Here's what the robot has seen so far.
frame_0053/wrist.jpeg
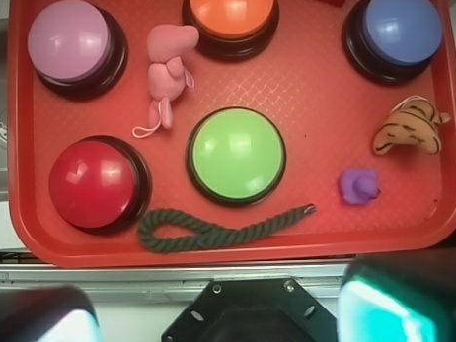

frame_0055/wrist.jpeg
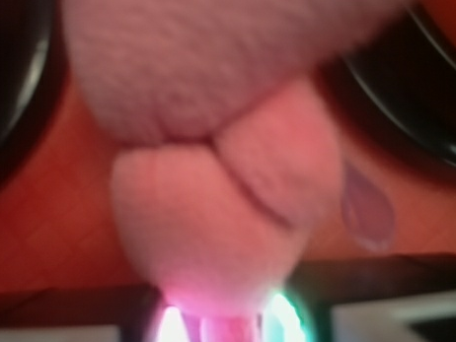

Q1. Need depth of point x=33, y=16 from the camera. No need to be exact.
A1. Approx. 7 cm

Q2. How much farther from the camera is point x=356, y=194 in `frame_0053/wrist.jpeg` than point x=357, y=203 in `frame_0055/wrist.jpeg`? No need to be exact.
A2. 21 cm

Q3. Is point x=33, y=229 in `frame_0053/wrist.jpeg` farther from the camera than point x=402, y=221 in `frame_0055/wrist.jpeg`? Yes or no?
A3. Yes

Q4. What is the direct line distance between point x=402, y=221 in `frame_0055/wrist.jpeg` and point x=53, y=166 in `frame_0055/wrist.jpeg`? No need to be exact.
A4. Approx. 8 cm

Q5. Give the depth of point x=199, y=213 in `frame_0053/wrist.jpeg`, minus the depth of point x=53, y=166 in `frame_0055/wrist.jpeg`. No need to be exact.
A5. 22 cm

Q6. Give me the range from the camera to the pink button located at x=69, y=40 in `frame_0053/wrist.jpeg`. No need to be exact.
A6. Approx. 27 cm

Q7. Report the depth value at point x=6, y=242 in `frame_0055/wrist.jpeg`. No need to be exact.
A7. Approx. 7 cm

